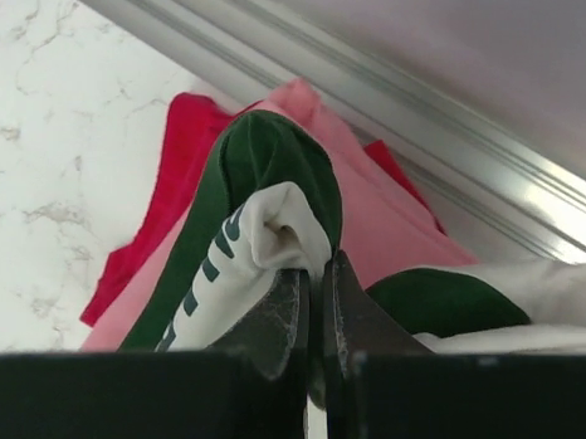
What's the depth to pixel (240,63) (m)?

Pixel (240,63) sits about 0.366 meters away.

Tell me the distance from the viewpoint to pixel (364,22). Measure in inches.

About 11.9 inches from the camera.

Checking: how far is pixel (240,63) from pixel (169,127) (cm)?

They're about 7.4 centimeters apart.

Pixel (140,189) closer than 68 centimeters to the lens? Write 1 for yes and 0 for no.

1

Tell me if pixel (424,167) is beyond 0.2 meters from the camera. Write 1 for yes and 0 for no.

1

